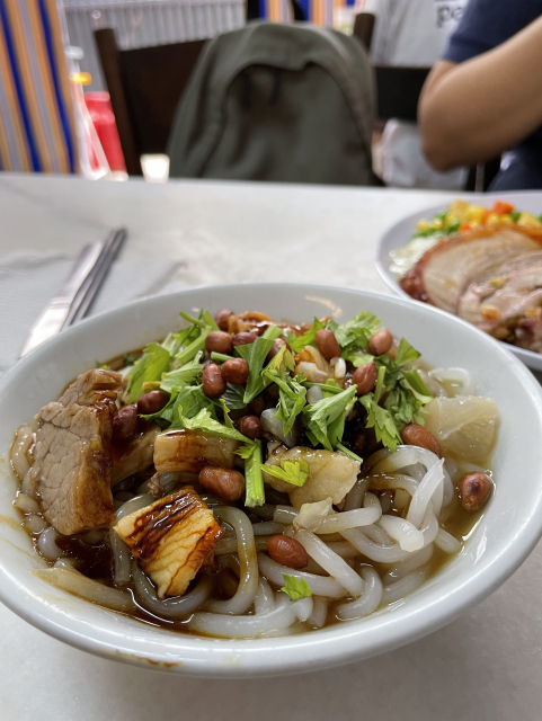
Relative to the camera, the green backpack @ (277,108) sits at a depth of 120 cm.
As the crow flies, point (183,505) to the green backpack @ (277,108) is 88 cm.
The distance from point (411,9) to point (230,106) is 83 cm.
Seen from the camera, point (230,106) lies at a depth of 118 cm.
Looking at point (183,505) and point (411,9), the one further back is point (411,9).
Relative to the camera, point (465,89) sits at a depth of 111 cm.
